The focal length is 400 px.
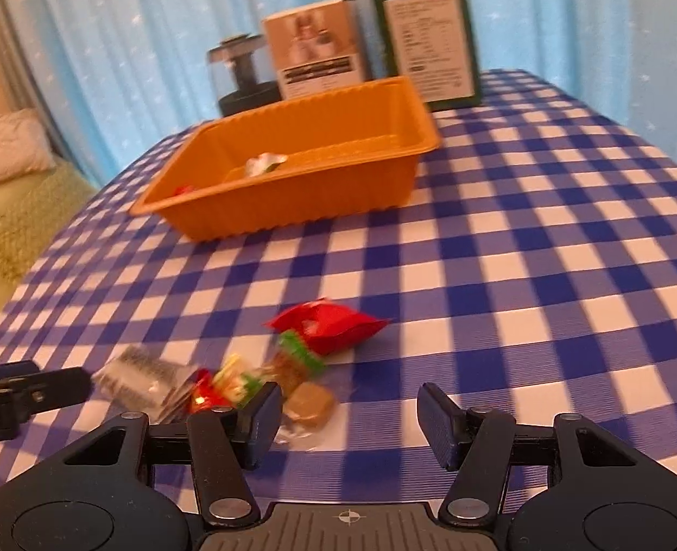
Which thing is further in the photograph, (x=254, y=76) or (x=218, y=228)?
(x=254, y=76)

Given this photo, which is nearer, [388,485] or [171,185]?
[388,485]

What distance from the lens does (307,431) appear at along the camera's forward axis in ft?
0.642

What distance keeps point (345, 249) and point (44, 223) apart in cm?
122.1

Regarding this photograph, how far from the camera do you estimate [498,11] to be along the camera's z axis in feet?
2.056

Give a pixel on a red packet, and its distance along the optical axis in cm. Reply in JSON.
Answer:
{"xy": [328, 326], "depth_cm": 21.1}

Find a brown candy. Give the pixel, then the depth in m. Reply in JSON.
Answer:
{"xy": [309, 405], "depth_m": 0.196}

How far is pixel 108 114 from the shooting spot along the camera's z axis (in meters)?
1.170

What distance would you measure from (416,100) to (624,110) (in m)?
0.645

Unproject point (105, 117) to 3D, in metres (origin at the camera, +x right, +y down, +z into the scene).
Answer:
(-0.815, -0.559, 1.176)

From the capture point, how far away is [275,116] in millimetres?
463

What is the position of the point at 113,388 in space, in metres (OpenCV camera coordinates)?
(-0.143, 0.070, 0.222)

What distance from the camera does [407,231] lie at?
0.314 m

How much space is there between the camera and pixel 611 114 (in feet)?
2.241

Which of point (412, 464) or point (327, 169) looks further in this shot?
point (327, 169)

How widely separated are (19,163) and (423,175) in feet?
4.635

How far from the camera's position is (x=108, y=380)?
0.748 ft

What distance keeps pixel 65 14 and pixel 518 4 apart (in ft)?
4.376

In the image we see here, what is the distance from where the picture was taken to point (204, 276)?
1.093 feet

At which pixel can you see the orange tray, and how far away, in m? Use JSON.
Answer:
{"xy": [296, 206], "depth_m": 0.343}
